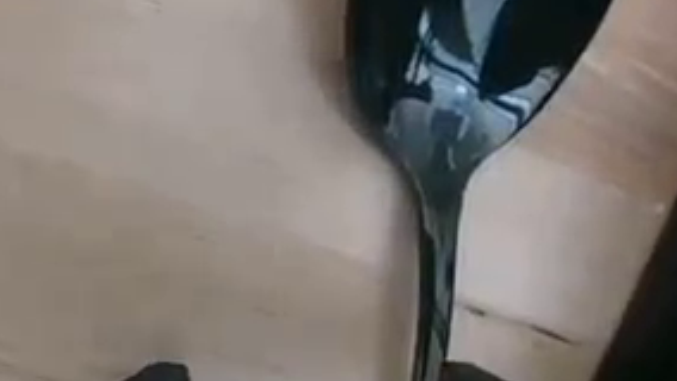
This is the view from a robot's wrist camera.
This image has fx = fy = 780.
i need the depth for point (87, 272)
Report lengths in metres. 0.092
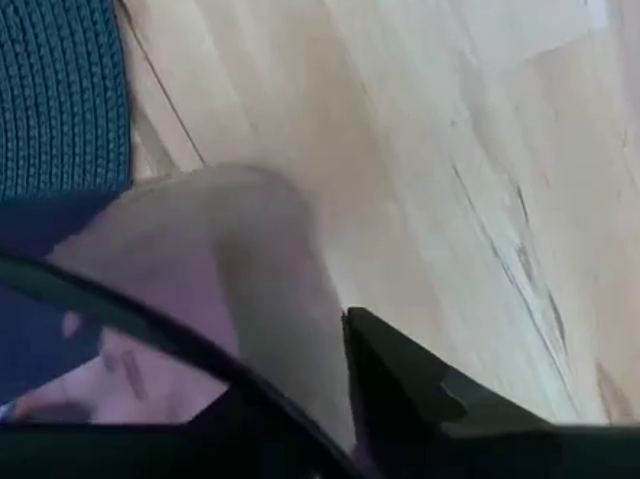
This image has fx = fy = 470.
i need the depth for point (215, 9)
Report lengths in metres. 0.170
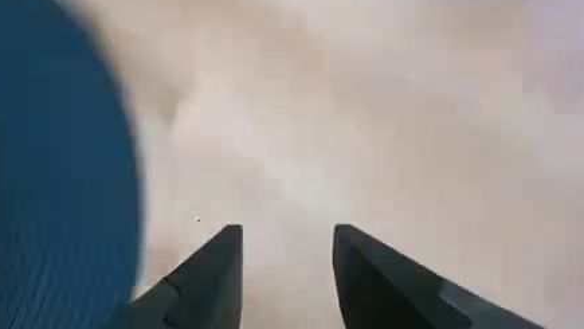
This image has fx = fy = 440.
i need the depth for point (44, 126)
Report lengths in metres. 0.223
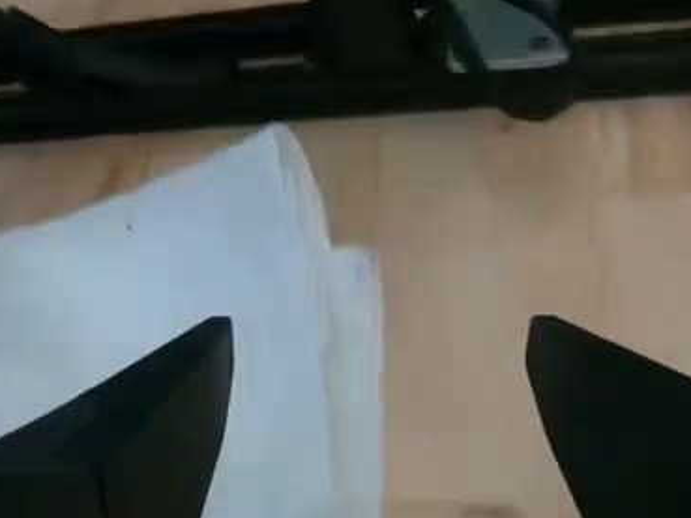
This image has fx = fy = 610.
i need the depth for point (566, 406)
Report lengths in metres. 0.094
